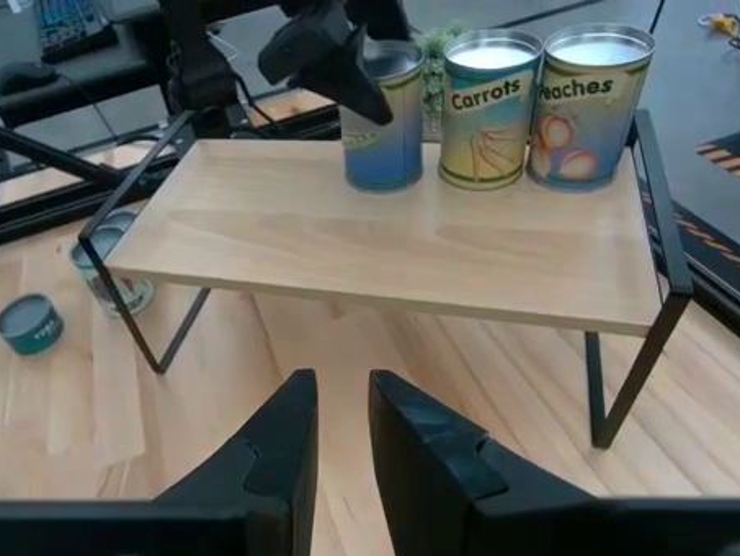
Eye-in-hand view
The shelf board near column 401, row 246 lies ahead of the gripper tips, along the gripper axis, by 28 centimetres.
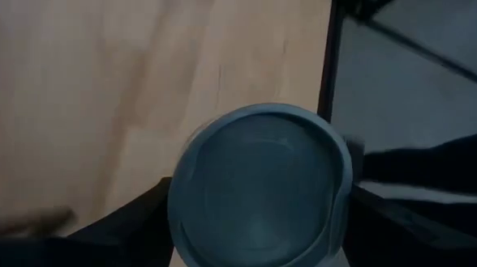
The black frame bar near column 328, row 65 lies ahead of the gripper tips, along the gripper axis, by 25 centimetres.
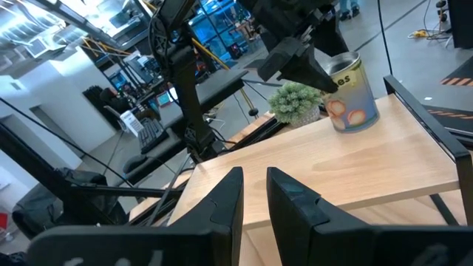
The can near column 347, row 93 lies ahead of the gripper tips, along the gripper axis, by 22 centimetres.
